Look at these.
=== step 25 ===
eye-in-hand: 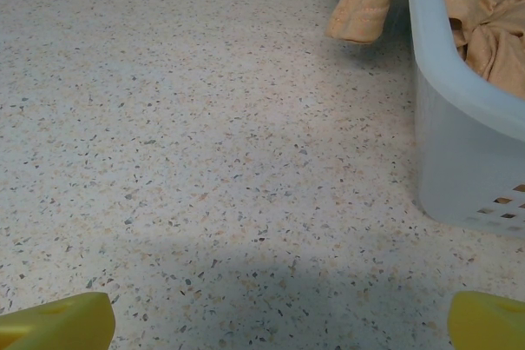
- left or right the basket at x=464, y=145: Right.
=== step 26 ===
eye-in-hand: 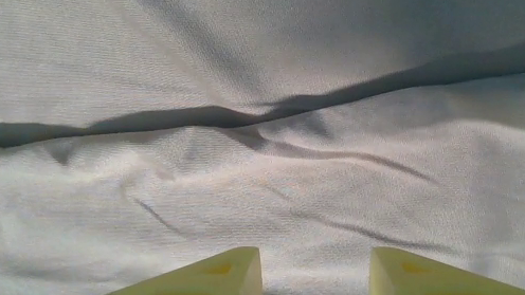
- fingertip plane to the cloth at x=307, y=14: 55 mm.
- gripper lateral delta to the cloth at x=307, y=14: 2 mm to the left.
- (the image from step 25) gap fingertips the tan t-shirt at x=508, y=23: 226 mm.
